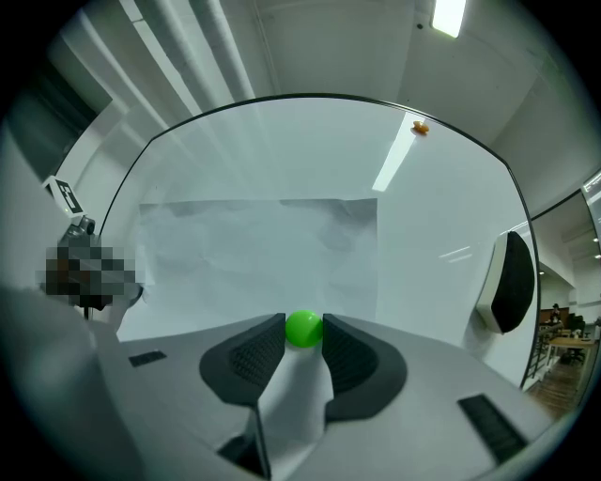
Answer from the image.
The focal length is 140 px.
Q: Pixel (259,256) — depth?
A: 13.3 centimeters.
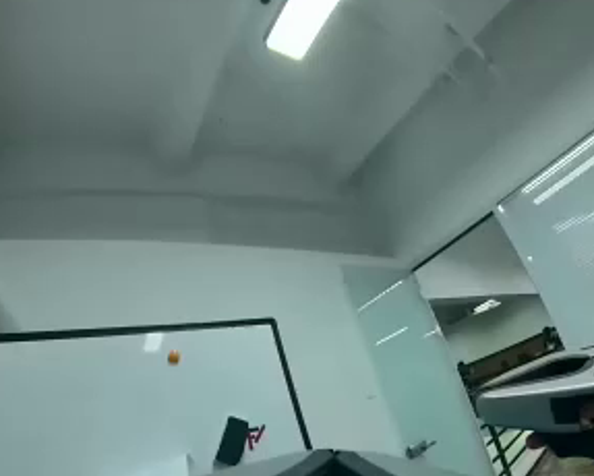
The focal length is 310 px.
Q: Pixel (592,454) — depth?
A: 13.5 centimeters.
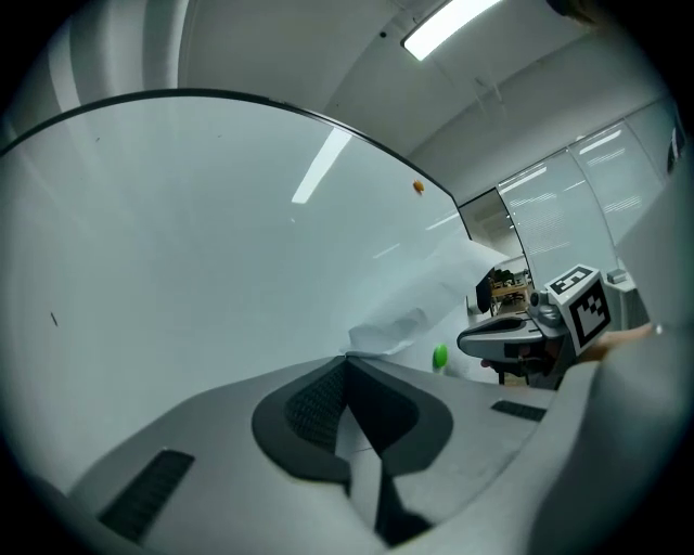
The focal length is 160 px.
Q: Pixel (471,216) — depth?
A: 213.7 centimeters.
